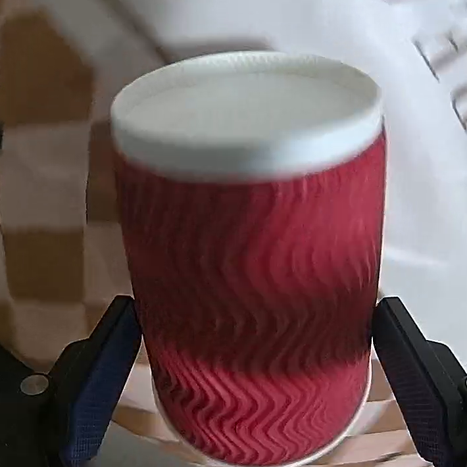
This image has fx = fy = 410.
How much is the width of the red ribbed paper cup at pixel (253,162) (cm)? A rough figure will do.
Around 6 centimetres, I'd say.
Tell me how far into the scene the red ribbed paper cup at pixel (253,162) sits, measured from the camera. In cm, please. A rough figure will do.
8 centimetres.
